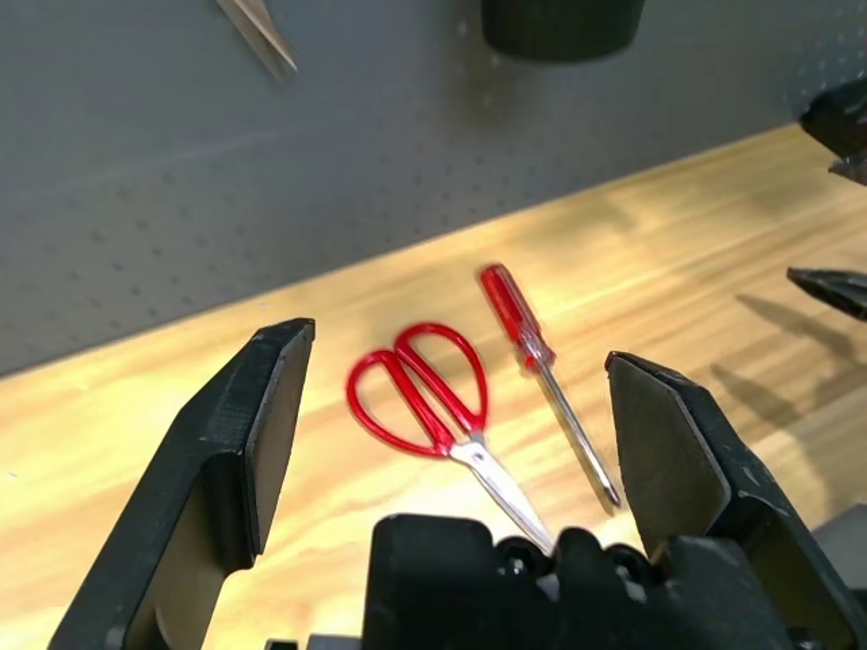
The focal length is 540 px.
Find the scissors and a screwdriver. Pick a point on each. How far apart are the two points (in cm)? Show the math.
Scissors: at (398, 359), depth ~ 35.7 cm
Screwdriver: at (519, 321), depth ~ 36.2 cm
Difference across the image ~ 8.5 cm
Depth difference = 36.2 - 35.7 = 0.5 cm
Distance = sqrt(difference across the image**2 + depth difference**2) = sqrt(8.5**2 + 0.5**2) = 8.5 cm
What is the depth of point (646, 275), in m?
0.392
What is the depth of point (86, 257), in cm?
28.8
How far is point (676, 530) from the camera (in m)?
0.089
